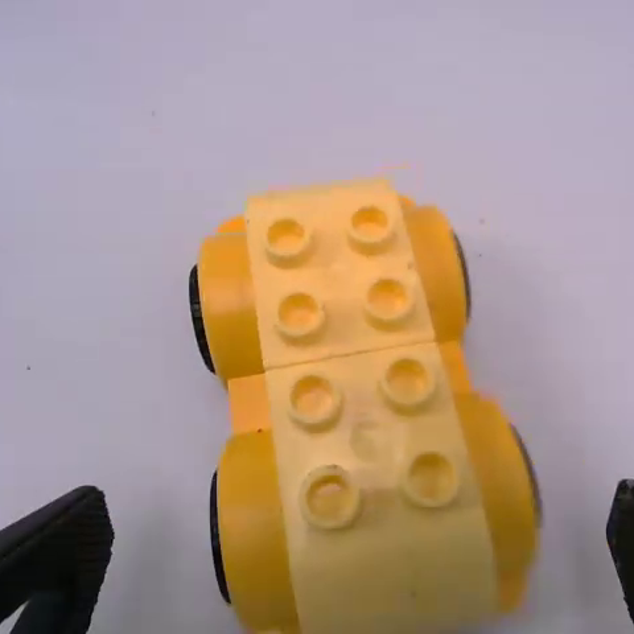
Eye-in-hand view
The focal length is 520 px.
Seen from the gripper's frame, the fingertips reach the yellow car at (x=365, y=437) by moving 0.1 centimeters right, 1.8 centimeters up and 0.1 centimeters back.
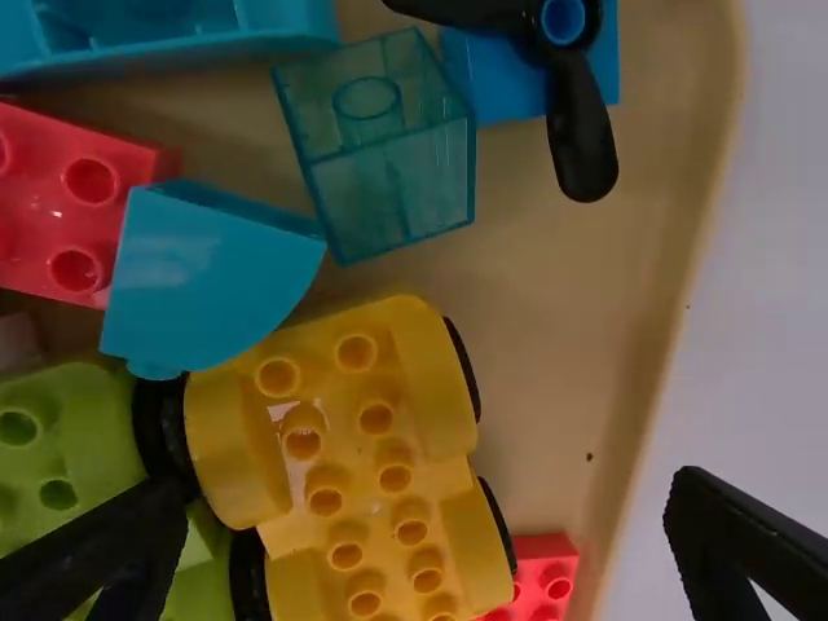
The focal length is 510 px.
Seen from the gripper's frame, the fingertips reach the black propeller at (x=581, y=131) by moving 3.0 centimeters right, 6.2 centimeters up and 3.3 centimeters forward.
